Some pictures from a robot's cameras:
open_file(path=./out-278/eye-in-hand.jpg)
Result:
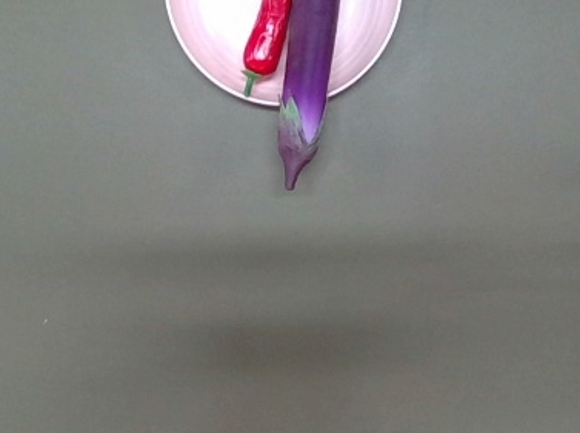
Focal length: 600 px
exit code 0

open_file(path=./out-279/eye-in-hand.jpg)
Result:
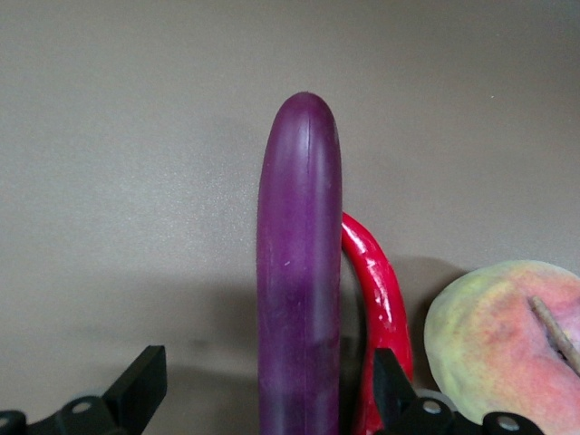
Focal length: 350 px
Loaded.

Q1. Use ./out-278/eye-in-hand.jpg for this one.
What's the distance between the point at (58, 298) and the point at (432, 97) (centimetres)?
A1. 38.8 centimeters.

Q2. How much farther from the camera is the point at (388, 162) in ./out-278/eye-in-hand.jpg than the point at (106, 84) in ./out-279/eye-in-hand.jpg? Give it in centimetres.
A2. 34.5 centimeters.

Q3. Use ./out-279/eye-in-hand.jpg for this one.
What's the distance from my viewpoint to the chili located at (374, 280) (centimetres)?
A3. 18.1 centimeters.

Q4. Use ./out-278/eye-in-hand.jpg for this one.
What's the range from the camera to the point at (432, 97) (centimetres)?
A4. 52.7 centimeters.

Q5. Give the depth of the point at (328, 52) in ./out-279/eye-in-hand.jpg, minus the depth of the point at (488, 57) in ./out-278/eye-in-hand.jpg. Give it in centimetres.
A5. -31.3 centimeters.

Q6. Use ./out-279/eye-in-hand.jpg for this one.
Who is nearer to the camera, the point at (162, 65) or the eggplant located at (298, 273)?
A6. The eggplant located at (298, 273).

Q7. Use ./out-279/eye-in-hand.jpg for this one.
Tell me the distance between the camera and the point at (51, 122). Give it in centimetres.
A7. 18.2 centimeters.

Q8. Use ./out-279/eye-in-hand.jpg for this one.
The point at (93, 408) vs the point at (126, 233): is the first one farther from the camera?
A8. Nope.

